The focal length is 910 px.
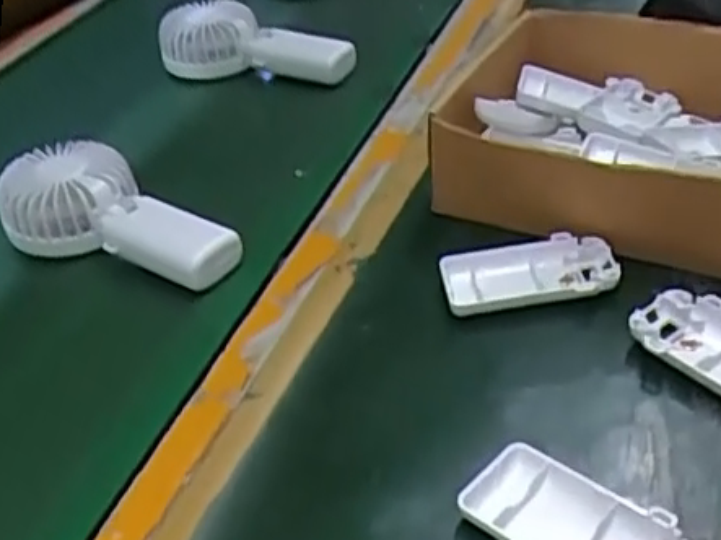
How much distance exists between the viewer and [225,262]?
0.55 meters

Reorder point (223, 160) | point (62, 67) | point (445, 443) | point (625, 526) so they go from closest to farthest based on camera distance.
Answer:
point (625, 526) < point (445, 443) < point (223, 160) < point (62, 67)

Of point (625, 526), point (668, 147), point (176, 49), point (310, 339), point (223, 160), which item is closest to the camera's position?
point (625, 526)

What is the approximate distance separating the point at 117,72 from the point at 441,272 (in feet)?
2.18

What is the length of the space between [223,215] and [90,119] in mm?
214

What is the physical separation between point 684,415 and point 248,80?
539mm

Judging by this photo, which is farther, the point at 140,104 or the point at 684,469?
the point at 140,104

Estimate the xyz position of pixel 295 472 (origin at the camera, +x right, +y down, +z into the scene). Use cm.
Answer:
(-3.0, 9.2, 41.5)

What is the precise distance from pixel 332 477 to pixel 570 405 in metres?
0.12

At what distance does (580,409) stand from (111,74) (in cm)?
78.9

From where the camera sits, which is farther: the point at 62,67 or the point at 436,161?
the point at 62,67

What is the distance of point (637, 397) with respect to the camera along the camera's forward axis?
17.22 inches

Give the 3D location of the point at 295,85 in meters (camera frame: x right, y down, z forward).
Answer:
(-0.058, -0.164, 0.809)

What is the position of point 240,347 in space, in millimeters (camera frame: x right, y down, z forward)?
(-64, 41, 488)

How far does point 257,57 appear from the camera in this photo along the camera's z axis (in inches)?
31.50

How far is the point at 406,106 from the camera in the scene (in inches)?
27.89

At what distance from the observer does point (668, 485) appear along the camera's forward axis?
39.4 cm

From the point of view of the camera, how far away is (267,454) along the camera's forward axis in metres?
0.42

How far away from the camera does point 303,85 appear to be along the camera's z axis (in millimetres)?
805

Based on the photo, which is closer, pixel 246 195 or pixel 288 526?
pixel 288 526

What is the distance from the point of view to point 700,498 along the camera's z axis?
388mm

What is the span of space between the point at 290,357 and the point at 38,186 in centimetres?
23.8

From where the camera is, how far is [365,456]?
421mm
